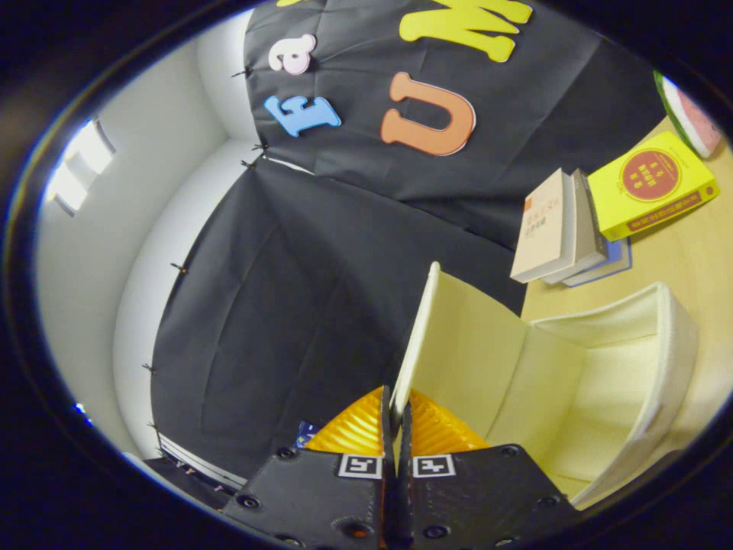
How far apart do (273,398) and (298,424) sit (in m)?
0.168

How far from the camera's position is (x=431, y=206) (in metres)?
0.969

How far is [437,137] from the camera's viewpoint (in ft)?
2.178

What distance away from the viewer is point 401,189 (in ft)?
3.235

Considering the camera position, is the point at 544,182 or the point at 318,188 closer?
the point at 544,182

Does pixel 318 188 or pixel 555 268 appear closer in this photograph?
pixel 555 268

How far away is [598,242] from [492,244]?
2.114 ft

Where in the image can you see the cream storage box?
[645,359]

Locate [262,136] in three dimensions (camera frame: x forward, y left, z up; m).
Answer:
(1.157, 0.674, 0.948)

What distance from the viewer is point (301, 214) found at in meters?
1.176

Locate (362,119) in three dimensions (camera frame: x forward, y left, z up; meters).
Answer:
(0.749, 0.044, 0.668)

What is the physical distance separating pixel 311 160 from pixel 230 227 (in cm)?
58.1

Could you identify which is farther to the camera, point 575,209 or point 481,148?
point 481,148

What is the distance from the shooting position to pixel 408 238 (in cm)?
99.4

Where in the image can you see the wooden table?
(714, 252)

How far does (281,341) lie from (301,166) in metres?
1.042

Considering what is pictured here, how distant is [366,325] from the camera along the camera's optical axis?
97.5 centimetres

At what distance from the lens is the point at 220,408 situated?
83.2cm

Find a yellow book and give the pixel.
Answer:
(653, 186)

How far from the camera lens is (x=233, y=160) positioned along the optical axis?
1.761 meters
